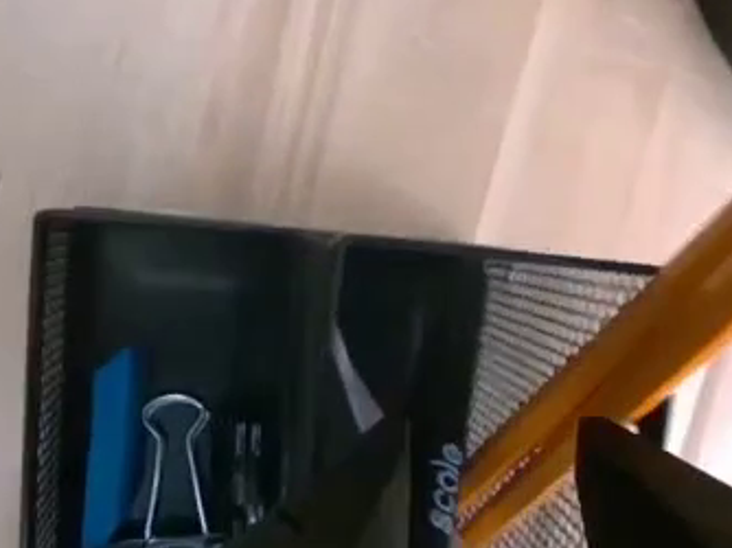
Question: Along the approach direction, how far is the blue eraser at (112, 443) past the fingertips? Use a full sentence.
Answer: Projected onto the approach axis, the distance from the fingertips to the blue eraser at (112, 443) comes to 51 millimetres.

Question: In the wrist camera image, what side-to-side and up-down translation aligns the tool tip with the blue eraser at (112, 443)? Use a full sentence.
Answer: The in-plane displacement between the gripper axis and the blue eraser at (112, 443) amounts to 86 millimetres left and 30 millimetres down.

